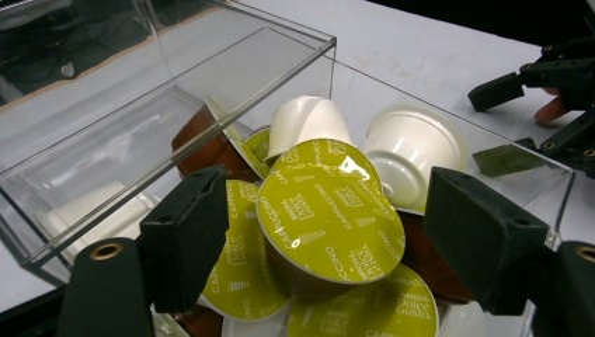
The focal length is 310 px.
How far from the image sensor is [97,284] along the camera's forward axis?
0.054 meters

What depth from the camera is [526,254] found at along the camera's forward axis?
69 mm

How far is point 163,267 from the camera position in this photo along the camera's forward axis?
0.225 ft

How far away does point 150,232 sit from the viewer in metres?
0.066

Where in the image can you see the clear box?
(211, 106)

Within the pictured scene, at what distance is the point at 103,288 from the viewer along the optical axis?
0.054 m
